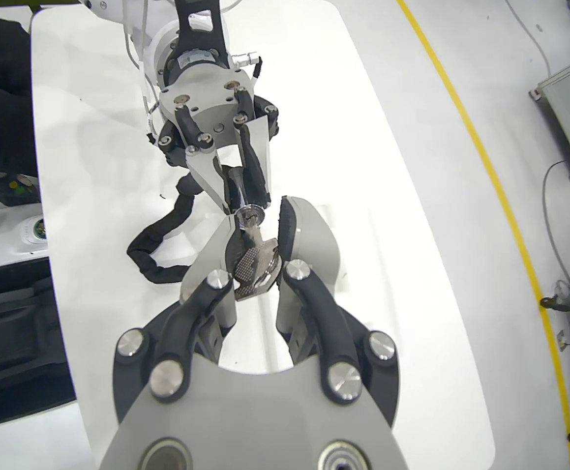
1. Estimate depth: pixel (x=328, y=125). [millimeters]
around 434 mm
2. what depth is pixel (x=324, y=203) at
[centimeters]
around 37.7 cm
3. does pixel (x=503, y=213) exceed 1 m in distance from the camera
yes
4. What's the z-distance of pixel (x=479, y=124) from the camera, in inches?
around 66.4 in
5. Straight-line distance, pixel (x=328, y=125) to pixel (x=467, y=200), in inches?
around 58.0 in
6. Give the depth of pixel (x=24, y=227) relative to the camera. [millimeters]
around 422 mm
